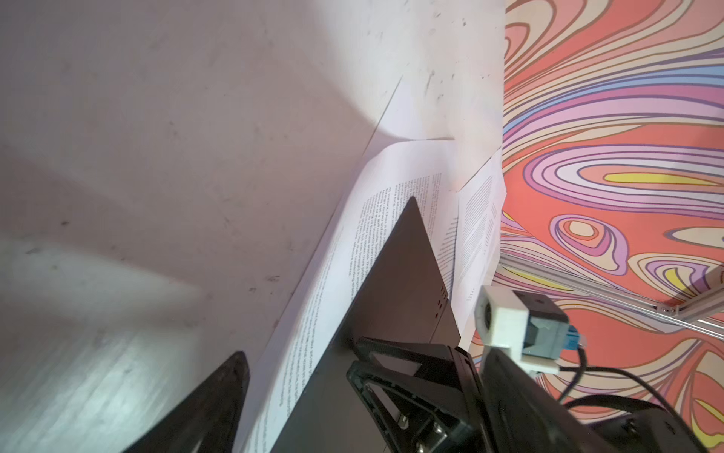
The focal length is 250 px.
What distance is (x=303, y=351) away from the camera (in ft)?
0.549

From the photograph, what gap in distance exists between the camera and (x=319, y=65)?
125 mm

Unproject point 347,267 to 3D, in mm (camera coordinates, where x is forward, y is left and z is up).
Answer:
(183, 12, -30)

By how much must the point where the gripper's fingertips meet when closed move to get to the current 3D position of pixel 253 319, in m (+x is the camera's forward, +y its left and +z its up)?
(0.036, 0.056, 0.004)

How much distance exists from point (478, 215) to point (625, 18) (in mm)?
295

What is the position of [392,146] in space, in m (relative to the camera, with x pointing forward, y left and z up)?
(0.193, -0.022, 0.054)

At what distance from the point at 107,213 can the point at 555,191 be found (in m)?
0.724

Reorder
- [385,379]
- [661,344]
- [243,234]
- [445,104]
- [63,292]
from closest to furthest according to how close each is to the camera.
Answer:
[63,292] → [243,234] → [385,379] → [445,104] → [661,344]

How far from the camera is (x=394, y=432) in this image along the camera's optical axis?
0.184 meters

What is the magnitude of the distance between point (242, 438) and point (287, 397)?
3.0 cm

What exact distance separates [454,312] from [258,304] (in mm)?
454

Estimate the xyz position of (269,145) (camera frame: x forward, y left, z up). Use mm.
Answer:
(115, 42, 33)

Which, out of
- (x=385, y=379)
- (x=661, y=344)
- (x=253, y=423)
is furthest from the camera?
(x=661, y=344)

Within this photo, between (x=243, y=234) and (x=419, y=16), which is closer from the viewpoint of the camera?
(x=243, y=234)

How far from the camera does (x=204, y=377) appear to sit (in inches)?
4.59

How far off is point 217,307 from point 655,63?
555mm

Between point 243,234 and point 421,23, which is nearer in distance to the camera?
point 243,234

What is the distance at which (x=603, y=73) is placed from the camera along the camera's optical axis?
14.54 inches

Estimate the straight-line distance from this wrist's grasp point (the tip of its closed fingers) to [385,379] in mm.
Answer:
99

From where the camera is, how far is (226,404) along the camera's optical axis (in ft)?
0.261

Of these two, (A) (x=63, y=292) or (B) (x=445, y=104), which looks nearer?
(A) (x=63, y=292)

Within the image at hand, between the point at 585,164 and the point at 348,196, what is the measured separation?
55.9cm

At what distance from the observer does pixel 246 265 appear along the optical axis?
120mm

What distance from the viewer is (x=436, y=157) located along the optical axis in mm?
261

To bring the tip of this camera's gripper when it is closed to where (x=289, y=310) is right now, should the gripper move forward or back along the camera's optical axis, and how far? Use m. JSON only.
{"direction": "forward", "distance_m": 0.055}

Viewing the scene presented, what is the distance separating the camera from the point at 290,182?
12.8 cm

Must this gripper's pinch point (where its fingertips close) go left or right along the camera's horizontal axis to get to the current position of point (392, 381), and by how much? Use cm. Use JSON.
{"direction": "right", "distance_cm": 2.1}
